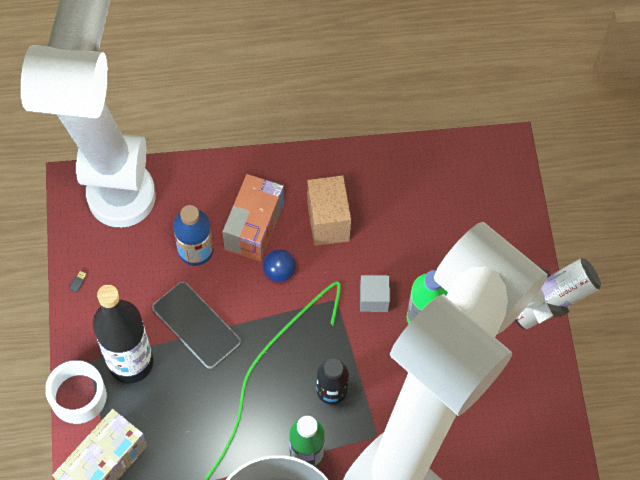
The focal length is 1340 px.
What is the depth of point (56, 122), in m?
3.31
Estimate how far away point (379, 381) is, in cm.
223.9
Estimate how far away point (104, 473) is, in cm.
209.2
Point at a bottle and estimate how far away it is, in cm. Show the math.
Position in the image: (122, 337)
Endpoints: (98, 340), (143, 326)
Size in the image = sqrt((143 - 98)^2 + (340 - 326)^2) = 47 px
True size: about 7.2 cm
Distance from the camera = focal length * true size / size in the image = 1340 * 7.2 / 47 = 205.3 cm
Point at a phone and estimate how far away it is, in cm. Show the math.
Position in the image: (196, 325)
Endpoints: (166, 293), (226, 356)
Size in the image = sqrt((226 - 166)^2 + (356 - 293)^2) = 87 px
True size: about 15.4 cm
Distance from the camera = focal length * true size / size in the image = 1340 * 15.4 / 87 = 237.2 cm
